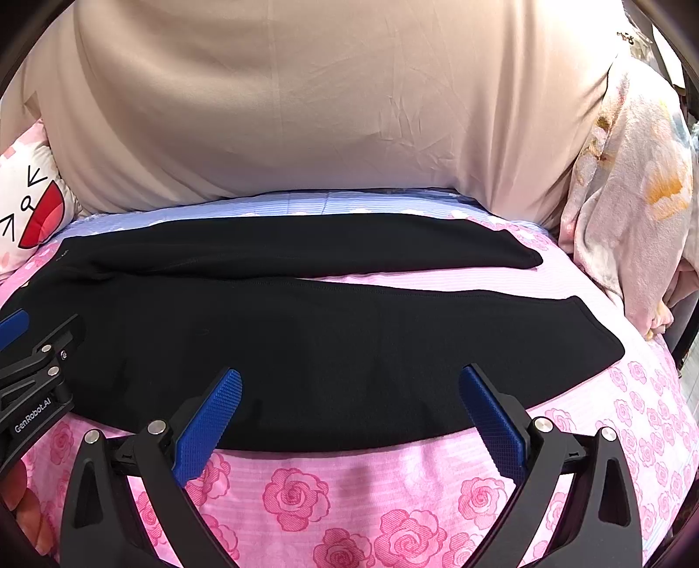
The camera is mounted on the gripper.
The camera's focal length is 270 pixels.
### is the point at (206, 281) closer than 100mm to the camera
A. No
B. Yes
A

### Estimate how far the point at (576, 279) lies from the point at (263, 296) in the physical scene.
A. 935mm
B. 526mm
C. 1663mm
B

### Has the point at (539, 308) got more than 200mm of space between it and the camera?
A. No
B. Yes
B

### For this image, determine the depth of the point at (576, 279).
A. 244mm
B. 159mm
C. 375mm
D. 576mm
C

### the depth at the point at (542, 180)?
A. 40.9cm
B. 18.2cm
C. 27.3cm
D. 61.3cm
A

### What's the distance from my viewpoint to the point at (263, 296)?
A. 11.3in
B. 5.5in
A

